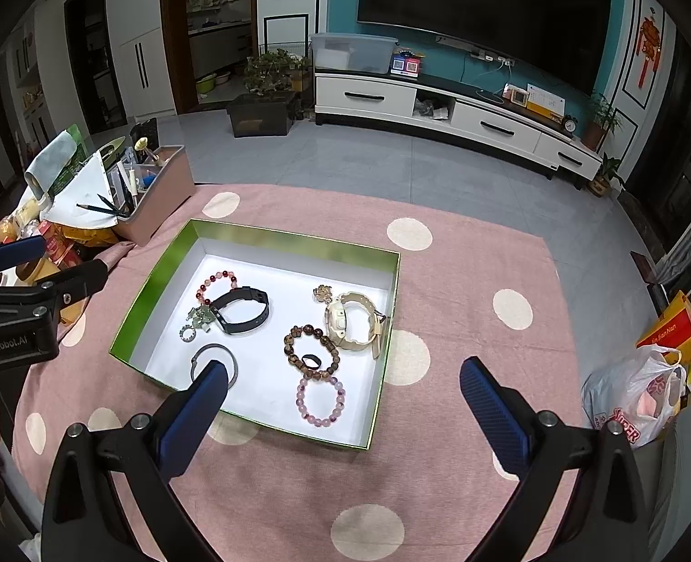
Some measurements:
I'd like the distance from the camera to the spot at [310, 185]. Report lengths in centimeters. 122.2
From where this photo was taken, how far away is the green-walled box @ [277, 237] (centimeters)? 32.0
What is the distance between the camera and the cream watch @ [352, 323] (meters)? 0.329
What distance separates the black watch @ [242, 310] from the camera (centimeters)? 33.1
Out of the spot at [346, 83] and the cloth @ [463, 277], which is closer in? cloth @ [463, 277]
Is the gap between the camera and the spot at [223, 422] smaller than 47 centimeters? yep
